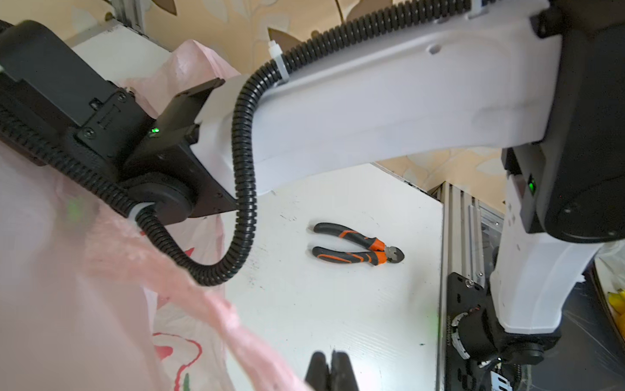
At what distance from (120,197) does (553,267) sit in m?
0.31

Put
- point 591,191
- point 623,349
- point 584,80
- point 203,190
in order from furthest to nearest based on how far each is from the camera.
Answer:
point 623,349 → point 203,190 → point 591,191 → point 584,80

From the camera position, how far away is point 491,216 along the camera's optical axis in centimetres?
60.6

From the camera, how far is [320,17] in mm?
502

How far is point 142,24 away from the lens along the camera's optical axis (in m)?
0.62

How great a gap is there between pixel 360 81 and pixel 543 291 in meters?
0.26

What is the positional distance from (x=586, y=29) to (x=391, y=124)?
7.1 centimetres

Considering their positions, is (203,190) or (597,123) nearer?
(597,123)

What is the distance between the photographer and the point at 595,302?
1.811 feet

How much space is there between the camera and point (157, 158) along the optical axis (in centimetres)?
16.2

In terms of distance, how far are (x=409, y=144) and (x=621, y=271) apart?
2.536 feet

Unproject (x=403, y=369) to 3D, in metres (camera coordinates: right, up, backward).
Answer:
(0.124, -0.220, -0.374)

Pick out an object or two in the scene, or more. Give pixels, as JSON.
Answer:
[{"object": "bag", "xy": [259, 350]}]

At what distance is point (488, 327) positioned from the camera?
35.6cm

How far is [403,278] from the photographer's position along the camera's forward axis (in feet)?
1.48

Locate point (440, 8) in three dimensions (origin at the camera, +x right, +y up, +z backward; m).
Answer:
(0.053, 0.071, -0.116)

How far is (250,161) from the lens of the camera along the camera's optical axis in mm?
138

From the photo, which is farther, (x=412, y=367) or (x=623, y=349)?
(x=623, y=349)
